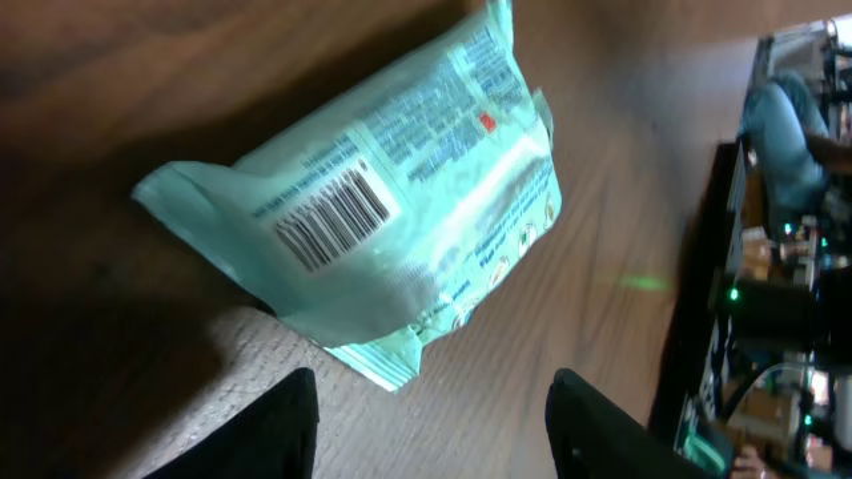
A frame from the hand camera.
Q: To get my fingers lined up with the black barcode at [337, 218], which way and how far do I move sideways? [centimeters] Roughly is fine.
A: 2 cm left
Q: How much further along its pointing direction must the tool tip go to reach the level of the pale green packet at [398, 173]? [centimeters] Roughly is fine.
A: 3 cm
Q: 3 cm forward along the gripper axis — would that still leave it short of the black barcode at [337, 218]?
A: no
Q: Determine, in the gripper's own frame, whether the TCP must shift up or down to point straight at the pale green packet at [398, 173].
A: up
